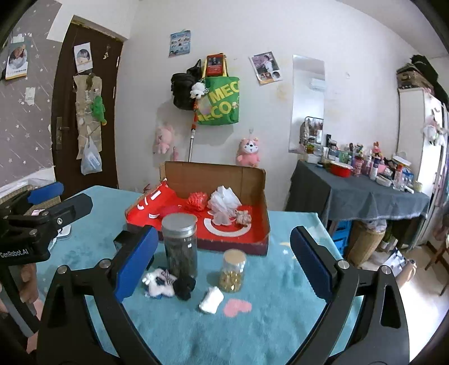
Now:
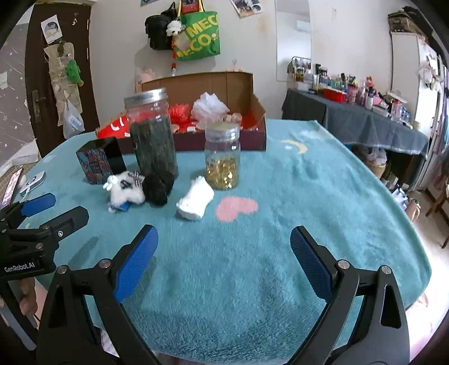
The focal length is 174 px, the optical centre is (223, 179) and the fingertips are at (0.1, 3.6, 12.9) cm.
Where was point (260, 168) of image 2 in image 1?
[259, 274]
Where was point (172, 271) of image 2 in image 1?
[194, 343]
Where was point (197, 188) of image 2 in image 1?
[213, 295]
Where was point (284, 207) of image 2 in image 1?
[269, 309]
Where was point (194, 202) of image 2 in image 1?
[210, 305]
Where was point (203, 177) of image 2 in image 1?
[217, 288]
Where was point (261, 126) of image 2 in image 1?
[265, 242]
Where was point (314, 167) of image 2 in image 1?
[300, 274]
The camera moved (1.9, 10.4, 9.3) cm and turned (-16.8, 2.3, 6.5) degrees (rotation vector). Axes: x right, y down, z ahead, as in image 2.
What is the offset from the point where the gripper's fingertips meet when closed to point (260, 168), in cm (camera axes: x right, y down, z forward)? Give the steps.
Match in image 1: (259, 274)
Lens distortion: too large to triangulate
Estimated depth ≈ 25.8 cm
Right of the camera ≈ 5.7 cm
Down from the camera ≈ -1.6 cm
From the fingertips = (right, down, depth) - fingertips = (5.7, -1.6, 25.8) - (0.1, 3.6, 12.9) = (5.6, -5.2, 12.9) cm
If I closed now, would that point be between the fingertips? no
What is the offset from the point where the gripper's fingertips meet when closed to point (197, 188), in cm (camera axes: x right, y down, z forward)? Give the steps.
Match in image 1: (213, 295)
Lens distortion: too large to triangulate
Estimated depth ≈ 18.6 cm
Right of the camera = (x - centre x) · depth / focal length = (197 - 223) · 18.6 / 174 = -2.8 cm
Down from the camera = (y - centre y) · depth / focal length = (188 - 179) · 18.6 / 174 = 1.0 cm
From the fingertips = (right, down, depth) - fingertips = (-2.8, 1.0, 18.6) - (0.1, 3.6, 12.9) = (-2.9, -2.6, 5.7) cm
If I closed now, would that point be between the fingertips? no
